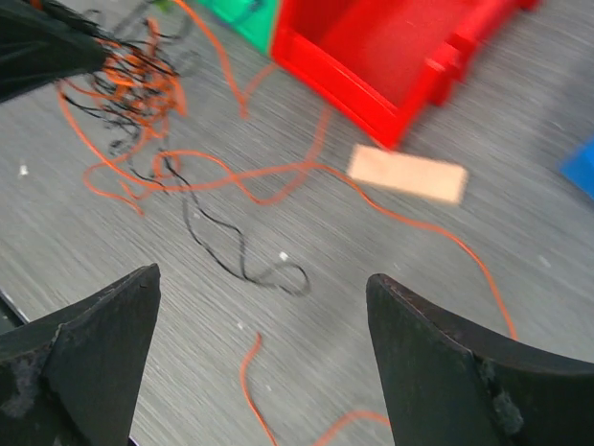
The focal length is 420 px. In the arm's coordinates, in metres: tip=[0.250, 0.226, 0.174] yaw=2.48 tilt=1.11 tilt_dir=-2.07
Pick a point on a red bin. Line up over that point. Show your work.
Red bin: pixel (381, 53)
Spot straight below the gripper: (330, 298)
Offset right in the image ≈ 0.045 m
Offset up in the image ≈ 0.183 m
Image right, in the arm's axes = (cos(yaw), sin(yaw)) = (cos(2.48), sin(2.48)) = (-0.789, 0.614)
Image up, in the arm's axes = (-sin(yaw), cos(yaw)) = (-0.614, -0.789)
Move = offset right × image right + offset up × image up = 0.045 × (-0.789, 0.614) + 0.183 × (-0.614, -0.789) = (-0.148, -0.117) m
New position = tip + move = (0.250, 0.226) + (-0.148, -0.117) = (0.102, 0.109) m
Distance to move = √((-0.148)² + (-0.117)²) = 0.189 m
Lined up before the move (within 0.02 m)? 0.189 ≥ 0.02, so no
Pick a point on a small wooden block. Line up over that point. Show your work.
Small wooden block: pixel (421, 176)
Spot straight below the gripper: (330, 298)
Offset right in the image ≈ 0.066 m
Offset up in the image ≈ 0.080 m
Image right, in the arm's axes = (cos(yaw), sin(yaw)) = (cos(2.48), sin(2.48)) = (-0.789, 0.614)
Image up, in the arm's axes = (-sin(yaw), cos(yaw)) = (-0.614, -0.789)
Move = offset right × image right + offset up × image up = 0.066 × (-0.789, 0.614) + 0.080 × (-0.614, -0.789) = (-0.101, -0.023) m
New position = tip + move = (0.250, 0.226) + (-0.101, -0.023) = (0.149, 0.203) m
Distance to move = √((-0.101)² + (-0.023)²) = 0.104 m
Lined up before the move (within 0.02 m)? 0.104 ≥ 0.02, so no
